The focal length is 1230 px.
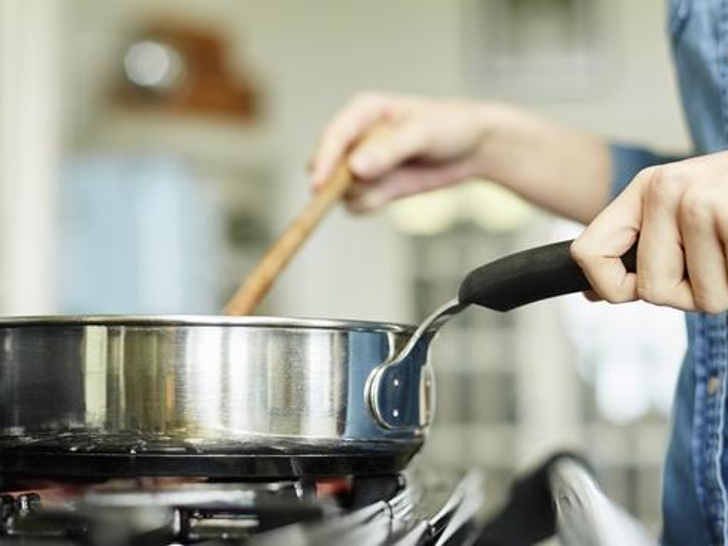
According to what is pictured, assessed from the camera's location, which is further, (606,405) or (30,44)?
(606,405)

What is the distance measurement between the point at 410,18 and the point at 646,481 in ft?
6.29

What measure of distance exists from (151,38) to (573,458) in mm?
3046

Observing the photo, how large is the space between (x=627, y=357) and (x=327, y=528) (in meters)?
4.16

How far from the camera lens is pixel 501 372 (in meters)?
4.58

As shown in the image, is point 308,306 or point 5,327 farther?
point 308,306

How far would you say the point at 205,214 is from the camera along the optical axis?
11.3ft

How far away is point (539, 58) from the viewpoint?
14.8 ft

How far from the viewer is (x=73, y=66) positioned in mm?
3721

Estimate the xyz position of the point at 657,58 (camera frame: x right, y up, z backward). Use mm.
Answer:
(1061, 775, -4427)

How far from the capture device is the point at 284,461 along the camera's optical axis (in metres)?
0.59

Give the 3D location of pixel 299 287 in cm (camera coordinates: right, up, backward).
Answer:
(-24, -5, -454)

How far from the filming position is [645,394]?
14.6 ft

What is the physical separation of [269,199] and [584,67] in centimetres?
124

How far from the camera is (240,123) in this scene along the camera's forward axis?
13.1 ft

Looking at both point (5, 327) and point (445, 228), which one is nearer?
point (5, 327)

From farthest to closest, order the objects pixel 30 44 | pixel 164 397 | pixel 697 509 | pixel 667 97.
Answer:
pixel 667 97 > pixel 30 44 > pixel 697 509 > pixel 164 397

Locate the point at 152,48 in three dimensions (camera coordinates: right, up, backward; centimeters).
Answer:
(-61, 65, -357)

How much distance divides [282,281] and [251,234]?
0.22 m

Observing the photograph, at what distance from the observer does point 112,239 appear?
10.4 ft

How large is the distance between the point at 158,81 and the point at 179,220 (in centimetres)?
57

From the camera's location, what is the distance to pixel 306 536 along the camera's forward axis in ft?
1.41

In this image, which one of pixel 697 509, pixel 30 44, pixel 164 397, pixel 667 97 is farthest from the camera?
pixel 667 97
